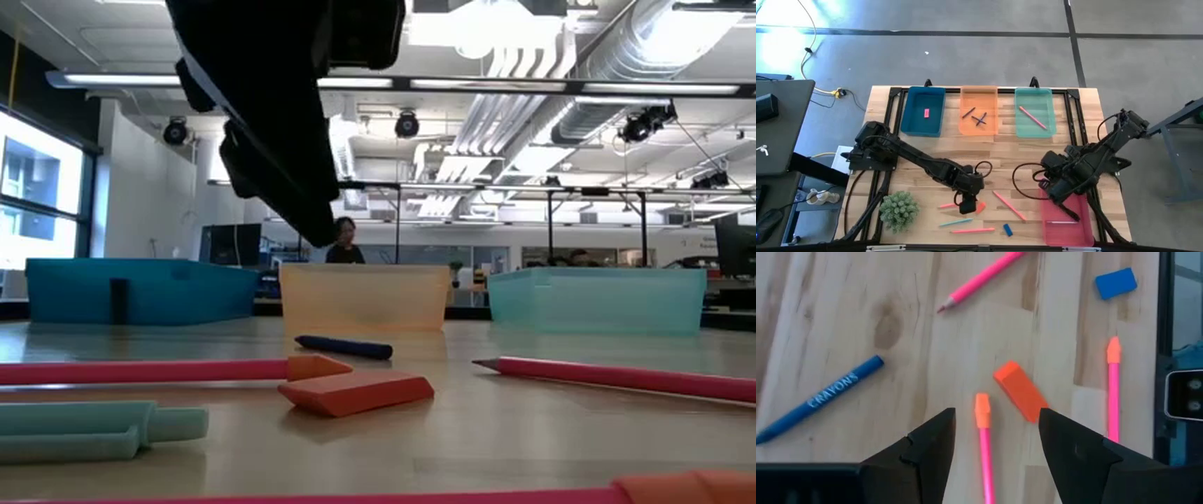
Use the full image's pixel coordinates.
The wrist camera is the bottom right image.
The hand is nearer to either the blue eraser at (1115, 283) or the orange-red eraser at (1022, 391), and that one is the orange-red eraser.
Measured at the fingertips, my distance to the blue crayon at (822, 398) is 4.5 in.
